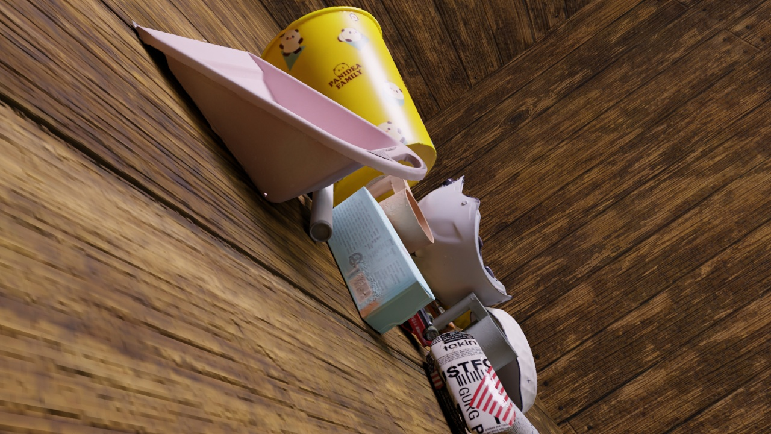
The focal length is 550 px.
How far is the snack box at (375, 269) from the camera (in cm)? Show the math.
Opposite edges: (337, 205), (405, 321)
Real span ≈ 16.0 cm
Span in pixels = √((405 - 337)² + (321 - 205)²) = 134 px
Distance = focal length · real span / span in pixels = 550 · 16.0 / 134 = 65.7 cm
